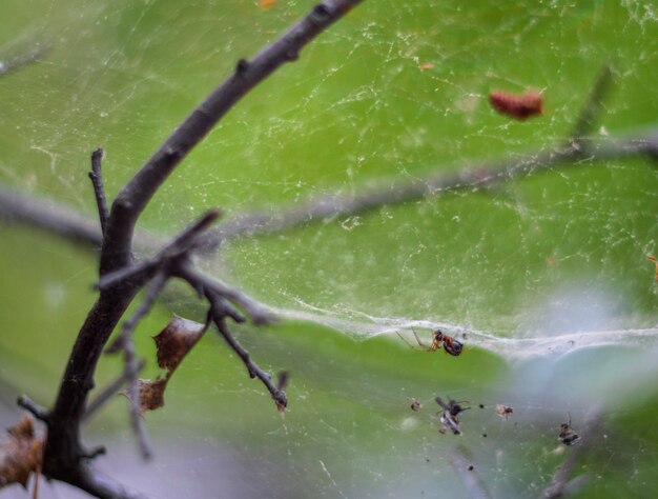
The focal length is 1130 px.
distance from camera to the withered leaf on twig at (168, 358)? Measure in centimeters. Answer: 16.7
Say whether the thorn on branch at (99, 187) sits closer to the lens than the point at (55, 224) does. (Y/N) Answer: Y.
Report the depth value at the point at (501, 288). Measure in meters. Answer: 0.234
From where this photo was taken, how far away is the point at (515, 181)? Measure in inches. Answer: 9.3
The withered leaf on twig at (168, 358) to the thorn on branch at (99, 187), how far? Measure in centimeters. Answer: 3.1
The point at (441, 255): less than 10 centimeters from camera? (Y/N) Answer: N.
